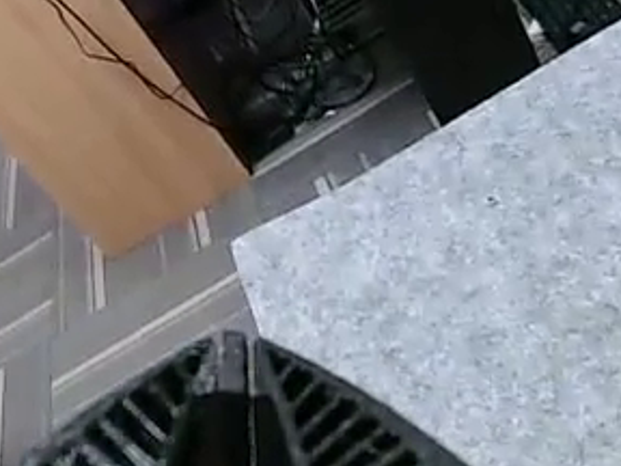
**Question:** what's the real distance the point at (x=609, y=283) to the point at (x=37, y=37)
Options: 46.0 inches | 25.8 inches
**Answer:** 46.0 inches

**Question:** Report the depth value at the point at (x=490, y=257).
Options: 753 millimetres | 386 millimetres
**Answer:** 386 millimetres

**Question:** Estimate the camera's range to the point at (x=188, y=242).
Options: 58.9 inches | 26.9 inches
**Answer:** 58.9 inches

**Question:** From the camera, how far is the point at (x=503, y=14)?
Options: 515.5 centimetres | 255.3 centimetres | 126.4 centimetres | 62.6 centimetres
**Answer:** 126.4 centimetres

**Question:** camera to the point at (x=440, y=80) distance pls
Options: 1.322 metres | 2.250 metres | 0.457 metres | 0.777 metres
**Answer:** 1.322 metres

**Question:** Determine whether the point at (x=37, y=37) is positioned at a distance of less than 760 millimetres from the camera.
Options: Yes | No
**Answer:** No

